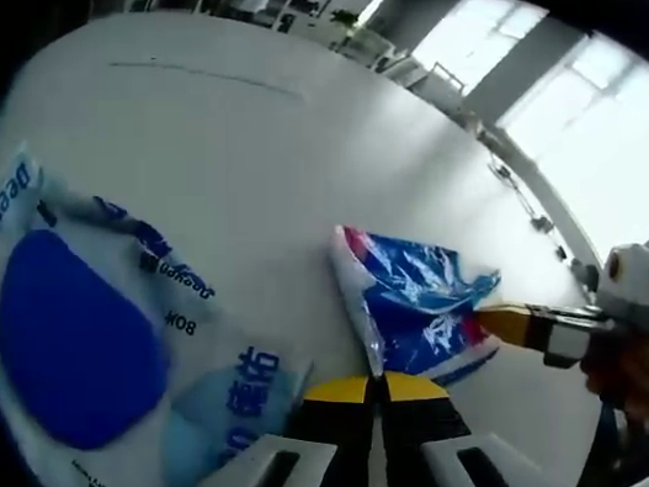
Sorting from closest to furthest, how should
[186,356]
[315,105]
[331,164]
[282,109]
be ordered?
[186,356]
[331,164]
[282,109]
[315,105]

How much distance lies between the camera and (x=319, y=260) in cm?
15.6

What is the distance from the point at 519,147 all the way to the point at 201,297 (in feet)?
8.510

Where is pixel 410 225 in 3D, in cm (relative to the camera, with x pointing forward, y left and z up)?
(22.8, -7.8, 1.7)

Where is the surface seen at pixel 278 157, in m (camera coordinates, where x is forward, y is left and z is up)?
(0.202, 0.038, 0.069)

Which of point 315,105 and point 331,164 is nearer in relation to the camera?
point 331,164

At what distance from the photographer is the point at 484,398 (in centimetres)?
13.8

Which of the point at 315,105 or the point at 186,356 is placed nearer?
the point at 186,356

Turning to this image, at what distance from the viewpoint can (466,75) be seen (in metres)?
2.446

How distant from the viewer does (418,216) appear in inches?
9.63

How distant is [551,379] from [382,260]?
0.885ft

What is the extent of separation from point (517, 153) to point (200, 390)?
8.468ft

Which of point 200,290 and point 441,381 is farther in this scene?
point 441,381

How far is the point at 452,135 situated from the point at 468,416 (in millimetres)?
790

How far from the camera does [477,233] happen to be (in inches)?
11.75

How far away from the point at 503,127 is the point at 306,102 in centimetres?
263.4

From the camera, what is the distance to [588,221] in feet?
3.920

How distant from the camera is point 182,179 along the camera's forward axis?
0.146 m

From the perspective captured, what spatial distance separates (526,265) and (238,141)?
450 mm

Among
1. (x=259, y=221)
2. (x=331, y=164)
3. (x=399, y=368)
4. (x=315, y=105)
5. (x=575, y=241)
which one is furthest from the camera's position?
(x=575, y=241)

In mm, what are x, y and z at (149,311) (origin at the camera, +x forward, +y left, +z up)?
(86, 72, -25)

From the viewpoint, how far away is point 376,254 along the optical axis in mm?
166

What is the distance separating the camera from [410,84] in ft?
5.915
